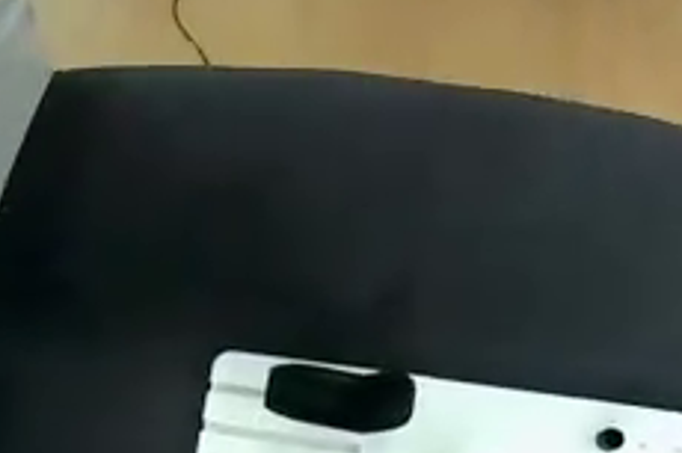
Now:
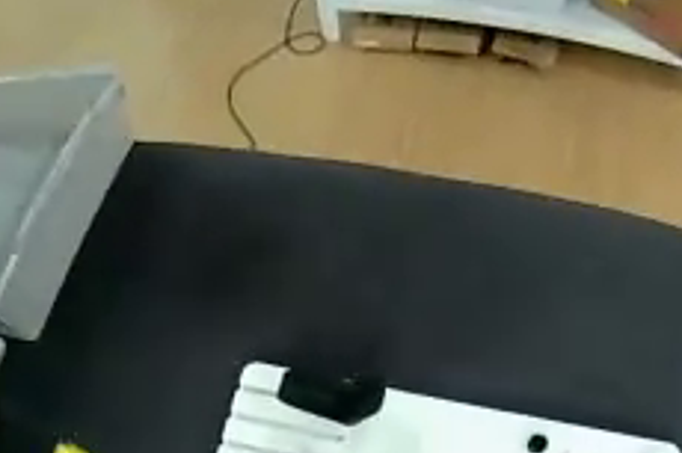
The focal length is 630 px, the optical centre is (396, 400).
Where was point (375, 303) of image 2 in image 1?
[381, 259]
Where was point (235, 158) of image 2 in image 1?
[185, 78]
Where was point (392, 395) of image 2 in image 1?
[423, 385]
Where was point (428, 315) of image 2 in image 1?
[453, 271]
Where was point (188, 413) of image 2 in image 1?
[151, 427]
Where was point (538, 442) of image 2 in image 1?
[610, 437]
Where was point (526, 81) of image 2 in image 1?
out of view
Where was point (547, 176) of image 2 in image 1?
[528, 72]
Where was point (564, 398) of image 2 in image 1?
[630, 374]
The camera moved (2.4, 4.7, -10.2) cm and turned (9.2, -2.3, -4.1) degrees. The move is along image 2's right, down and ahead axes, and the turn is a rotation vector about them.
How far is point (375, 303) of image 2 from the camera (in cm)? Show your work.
Same point in image 1: (381, 259)
Lens distortion: small
With the camera's turn undone = (381, 259) rotated by (-9.2, 2.3, 4.1) degrees = (413, 363)
Parallax in y = 363 - 303 = 60 px
Pixels from centre = 363 - 400 = -37 px
Depth = (focal length × move down - pixels from centre × move ahead) / parallax = (630 × 4.7 - (-37) × (-10.2)) / 60 = (2961 - 377.4) / 60 = 2583.6 / 60 = 43.1 cm
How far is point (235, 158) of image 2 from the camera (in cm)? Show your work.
Same point in image 1: (185, 78)
Lens distortion: too large to triangulate
Depth by eye ≈ 49.4 cm
